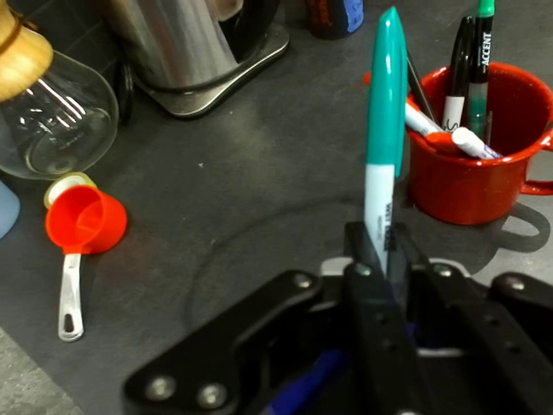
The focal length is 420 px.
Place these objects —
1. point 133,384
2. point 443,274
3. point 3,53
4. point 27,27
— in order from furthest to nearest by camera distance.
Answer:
point 27,27
point 3,53
point 443,274
point 133,384

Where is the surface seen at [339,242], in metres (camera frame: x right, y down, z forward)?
(0.049, 0.028, 0.327)

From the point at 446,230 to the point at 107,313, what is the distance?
10.75 inches

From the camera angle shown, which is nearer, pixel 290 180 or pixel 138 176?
pixel 290 180

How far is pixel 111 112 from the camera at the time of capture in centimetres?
45.6

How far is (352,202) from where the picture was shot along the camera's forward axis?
0.345 meters

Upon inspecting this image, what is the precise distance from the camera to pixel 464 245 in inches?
11.74

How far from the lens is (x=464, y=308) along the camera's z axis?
0.099 meters

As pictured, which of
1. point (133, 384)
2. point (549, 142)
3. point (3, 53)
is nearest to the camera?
point (133, 384)

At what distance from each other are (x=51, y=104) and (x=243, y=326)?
0.389 meters

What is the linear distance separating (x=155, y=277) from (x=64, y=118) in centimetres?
18.9

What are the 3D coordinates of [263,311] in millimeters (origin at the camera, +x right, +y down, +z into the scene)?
(-3, 26, 106)

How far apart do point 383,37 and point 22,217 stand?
41.4 centimetres

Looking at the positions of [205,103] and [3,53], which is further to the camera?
[205,103]

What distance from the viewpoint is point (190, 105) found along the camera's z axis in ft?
1.456

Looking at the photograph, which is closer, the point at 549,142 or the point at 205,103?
the point at 549,142

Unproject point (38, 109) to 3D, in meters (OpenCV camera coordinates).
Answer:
(-0.217, -0.090, 0.403)

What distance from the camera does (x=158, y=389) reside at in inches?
3.24

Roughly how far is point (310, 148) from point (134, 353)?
224 mm

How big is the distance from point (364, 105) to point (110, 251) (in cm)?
26.9

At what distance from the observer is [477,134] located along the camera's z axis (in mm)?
296

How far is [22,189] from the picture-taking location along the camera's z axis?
46.0 centimetres

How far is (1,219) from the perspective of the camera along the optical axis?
0.420 meters
